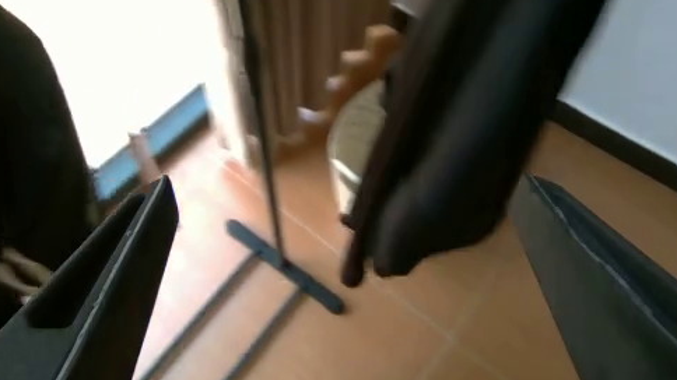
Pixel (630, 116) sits 1.4 meters from the camera.
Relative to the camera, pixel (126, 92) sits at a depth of 1.2 meters.
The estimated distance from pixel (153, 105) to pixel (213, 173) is 0.3 meters.
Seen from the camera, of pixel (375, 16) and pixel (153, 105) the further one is pixel (375, 16).
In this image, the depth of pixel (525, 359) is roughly 1.2 meters.
